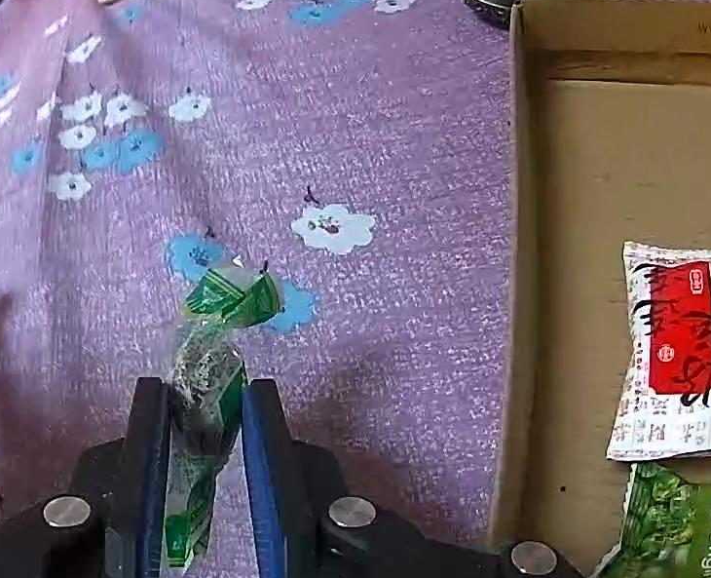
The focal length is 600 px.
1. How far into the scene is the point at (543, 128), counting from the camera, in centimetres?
It's about 21.7 cm away.
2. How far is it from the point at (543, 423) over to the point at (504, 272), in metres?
roughly 0.052 m
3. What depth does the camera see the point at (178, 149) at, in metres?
The point at (178, 149) sits about 0.242 m away.
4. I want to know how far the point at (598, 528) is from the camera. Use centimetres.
That's 13.8 cm.
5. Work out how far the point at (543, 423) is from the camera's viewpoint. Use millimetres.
Depth: 156 mm.
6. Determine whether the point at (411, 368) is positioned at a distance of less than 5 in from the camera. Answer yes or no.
no
